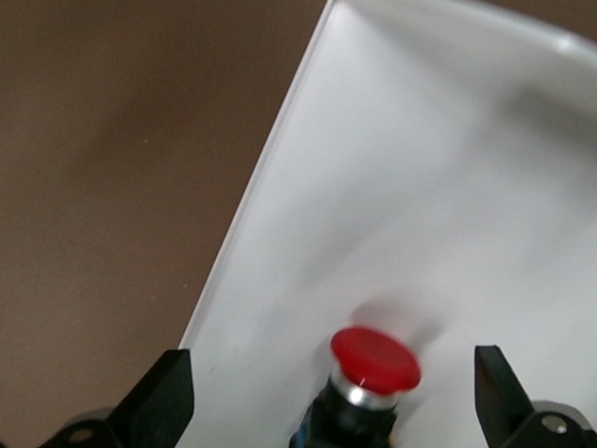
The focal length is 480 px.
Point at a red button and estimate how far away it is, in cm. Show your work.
Position in the image: (377, 364)
Opposite edges: (331, 339), (418, 383)
Size in the image = sqrt((418 - 331)^2 + (383 - 339)^2) = 97 px
True size ≈ 3.8 cm
Distance from the camera = focal length * true size / size in the image = 480 * 3.8 / 97 = 18.8 cm
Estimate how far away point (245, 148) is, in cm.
34.8
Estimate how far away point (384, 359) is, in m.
0.191
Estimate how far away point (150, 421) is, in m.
0.120
